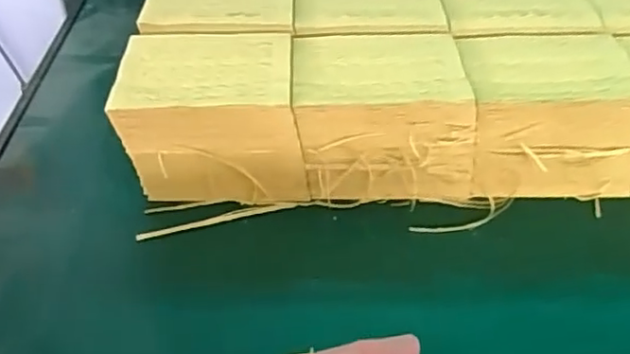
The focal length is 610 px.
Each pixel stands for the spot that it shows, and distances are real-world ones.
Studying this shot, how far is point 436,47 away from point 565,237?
0.218m

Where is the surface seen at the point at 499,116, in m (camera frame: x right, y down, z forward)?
(0.165, -0.053, 0.547)

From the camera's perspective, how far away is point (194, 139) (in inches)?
21.91

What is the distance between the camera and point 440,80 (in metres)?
0.560

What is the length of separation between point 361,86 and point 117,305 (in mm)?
288

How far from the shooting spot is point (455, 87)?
546mm

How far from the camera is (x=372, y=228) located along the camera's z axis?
1.927ft

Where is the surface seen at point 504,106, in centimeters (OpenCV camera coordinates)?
(16.7, -6.2, 54.2)

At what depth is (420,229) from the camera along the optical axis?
0.585 metres

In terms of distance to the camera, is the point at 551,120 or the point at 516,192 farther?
the point at 516,192

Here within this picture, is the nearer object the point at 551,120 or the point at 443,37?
the point at 551,120

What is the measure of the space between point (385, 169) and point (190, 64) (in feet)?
0.689

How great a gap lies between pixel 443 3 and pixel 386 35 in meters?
0.088

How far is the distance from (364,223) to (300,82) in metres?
0.148

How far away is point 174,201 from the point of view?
1.977 ft

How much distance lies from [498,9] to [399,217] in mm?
259

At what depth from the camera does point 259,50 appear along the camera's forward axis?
0.592 metres

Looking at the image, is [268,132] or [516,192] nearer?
[268,132]

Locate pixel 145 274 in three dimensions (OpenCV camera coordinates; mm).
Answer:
(-152, 87, 549)

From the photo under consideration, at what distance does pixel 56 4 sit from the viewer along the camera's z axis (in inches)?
36.81

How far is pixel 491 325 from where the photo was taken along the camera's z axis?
511mm
